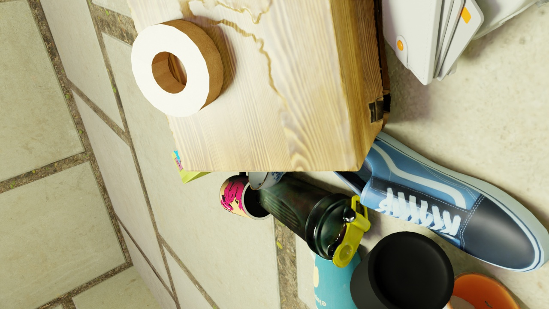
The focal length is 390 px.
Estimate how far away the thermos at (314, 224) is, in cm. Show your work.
Edge pixels: (257, 190), (357, 249)
True span across the view ≈ 18.2 cm
Apparent span = √((357 − 257)² + (249 − 190)²) = 116 px
Depth = focal length × true span ÷ apparent span = 390 × 18.2 ÷ 116 = 61.2 cm
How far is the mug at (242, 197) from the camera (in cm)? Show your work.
Edge pixels: (233, 175), (259, 219)
True span across the view ≈ 10.2 cm
Apparent span = √((259 − 233)² + (219 − 175)²) = 51 px
Depth = focal length × true span ÷ apparent span = 390 × 10.2 ÷ 51 = 78.0 cm
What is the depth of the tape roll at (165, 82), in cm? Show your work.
Edge pixels: (176, 19), (176, 117)
True span across the view ≈ 10.0 cm
Apparent span = 117 − 19 = 98 px
Depth = focal length × true span ÷ apparent span = 390 × 10.0 ÷ 98 = 39.8 cm
